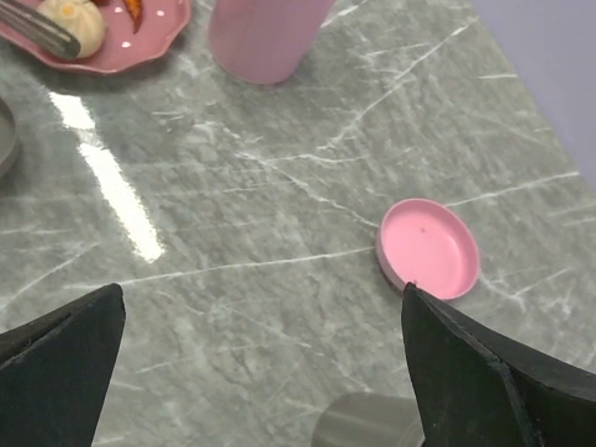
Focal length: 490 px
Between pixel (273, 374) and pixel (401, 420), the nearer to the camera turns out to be pixel (401, 420).
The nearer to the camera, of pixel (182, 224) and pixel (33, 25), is pixel (33, 25).
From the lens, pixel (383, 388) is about 18.6 inches away.
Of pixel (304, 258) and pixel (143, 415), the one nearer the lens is pixel (143, 415).
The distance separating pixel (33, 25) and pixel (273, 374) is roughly 12.9 inches.
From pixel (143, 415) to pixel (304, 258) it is 8.0 inches.
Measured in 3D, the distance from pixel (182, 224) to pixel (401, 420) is 9.9 inches.
